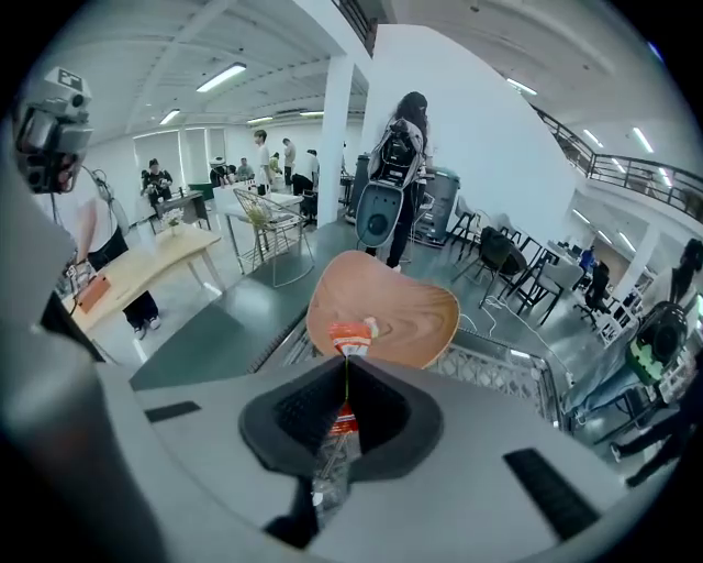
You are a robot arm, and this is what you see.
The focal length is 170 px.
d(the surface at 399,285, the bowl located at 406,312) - 0.2 ft
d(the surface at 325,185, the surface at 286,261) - 4.4 ft
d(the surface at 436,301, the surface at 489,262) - 5.0 ft
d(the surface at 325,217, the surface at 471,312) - 7.5 ft
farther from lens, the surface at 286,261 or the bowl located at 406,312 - the surface at 286,261
